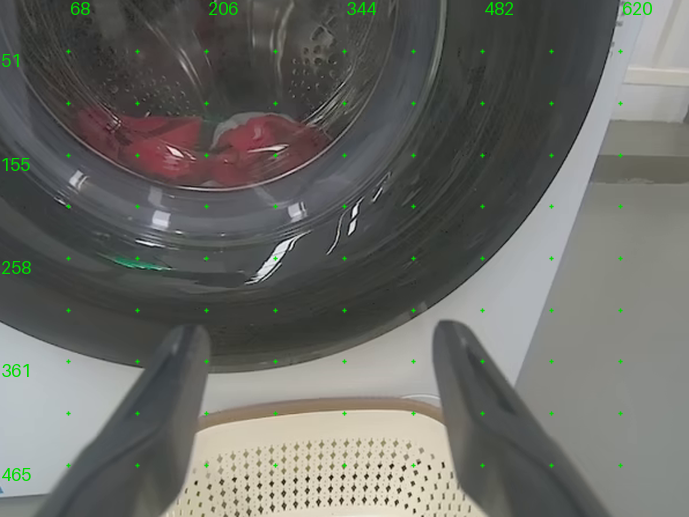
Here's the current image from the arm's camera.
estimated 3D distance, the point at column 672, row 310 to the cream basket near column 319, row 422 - 74.0 centimetres.
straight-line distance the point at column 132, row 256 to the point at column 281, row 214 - 11.4 centimetres.
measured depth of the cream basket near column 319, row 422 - 51.5 centimetres.
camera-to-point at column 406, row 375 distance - 50.9 centimetres.
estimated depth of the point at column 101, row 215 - 40.1 centimetres.
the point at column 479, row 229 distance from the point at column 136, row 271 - 25.2 centimetres.
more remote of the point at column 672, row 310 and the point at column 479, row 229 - The point at column 672, row 310.
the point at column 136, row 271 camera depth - 41.1 centimetres.
